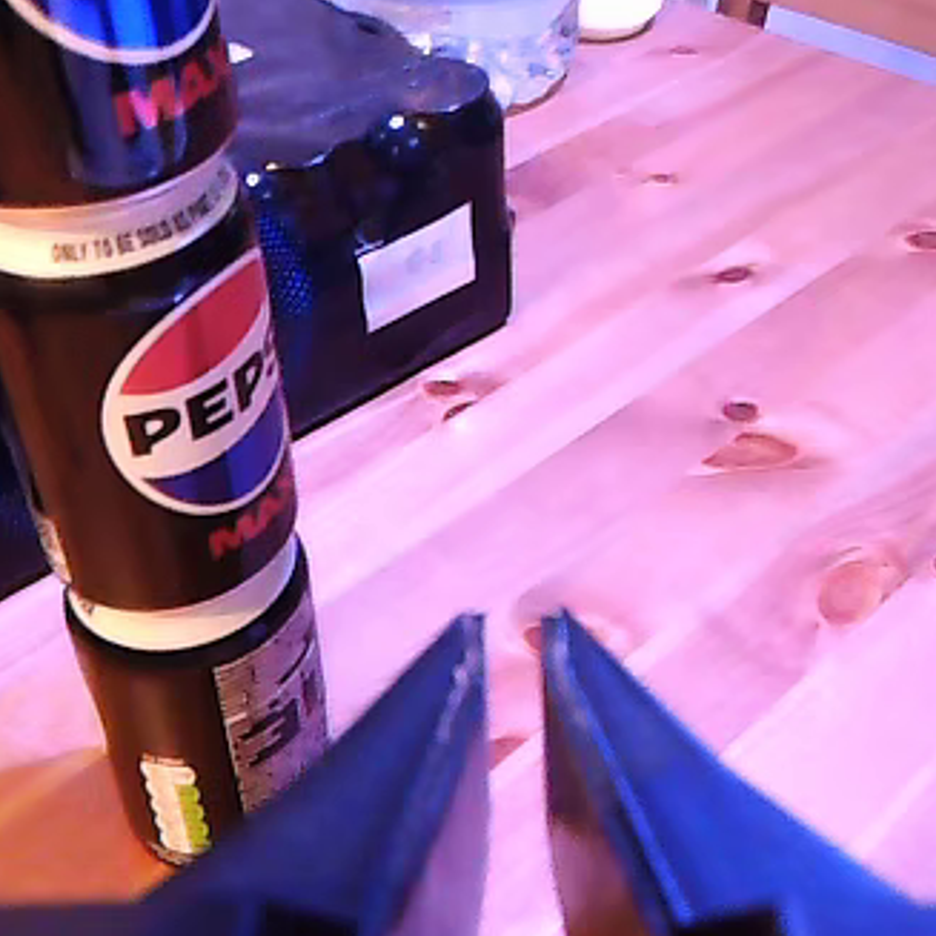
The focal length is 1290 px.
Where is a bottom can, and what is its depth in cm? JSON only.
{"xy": [210, 705], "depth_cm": 33.8}
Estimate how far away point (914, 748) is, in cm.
42.0
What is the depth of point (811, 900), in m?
0.08
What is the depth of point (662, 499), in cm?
51.6
